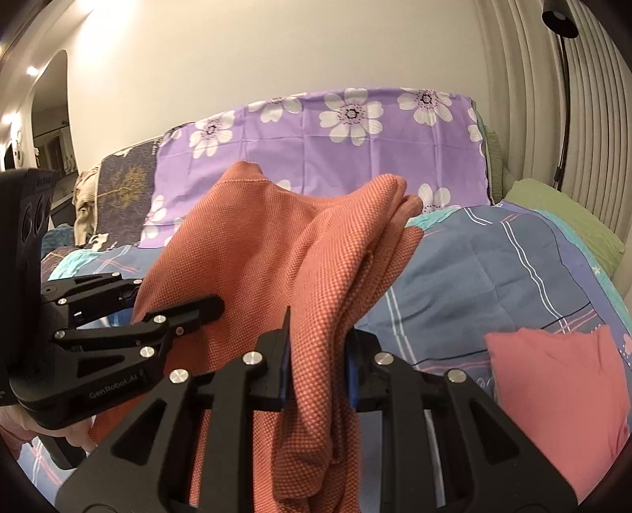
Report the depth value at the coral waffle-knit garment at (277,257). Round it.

~0.17 m.

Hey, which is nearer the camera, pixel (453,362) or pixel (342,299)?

Pixel (342,299).

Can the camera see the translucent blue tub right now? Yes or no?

No.

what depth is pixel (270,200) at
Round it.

~0.19 m.

